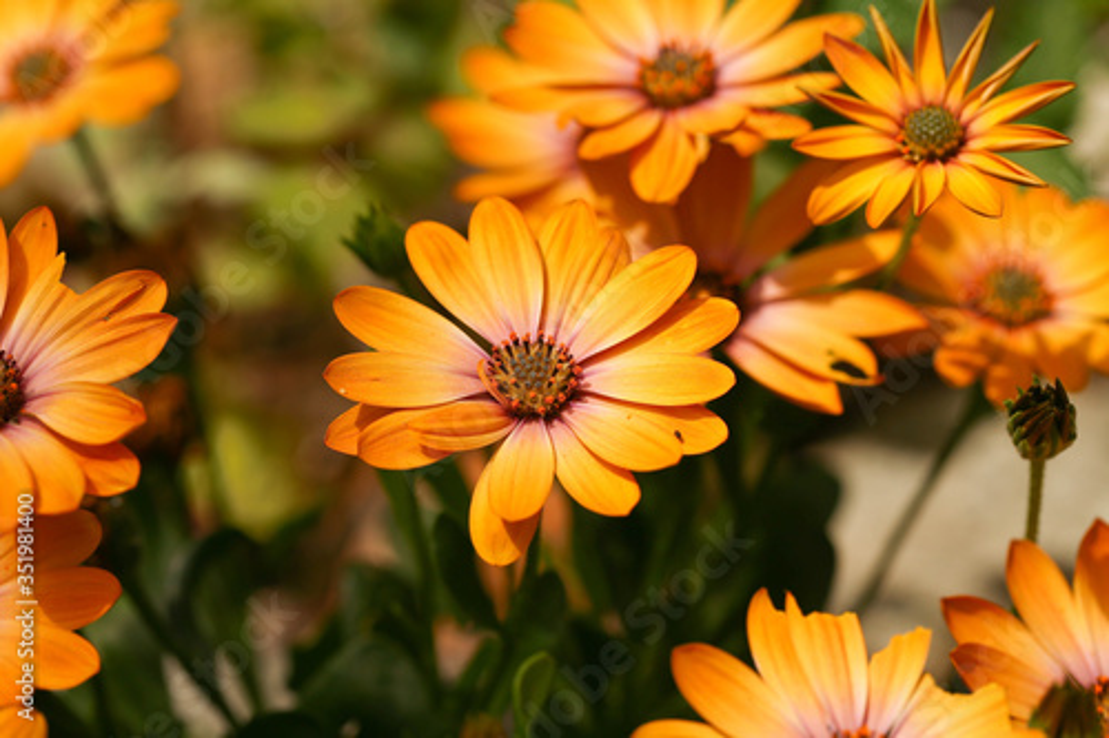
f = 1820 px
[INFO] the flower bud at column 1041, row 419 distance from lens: 10 in
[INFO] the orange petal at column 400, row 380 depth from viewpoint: 11 in
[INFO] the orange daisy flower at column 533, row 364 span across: 2 in
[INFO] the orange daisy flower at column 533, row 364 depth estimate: 11 in
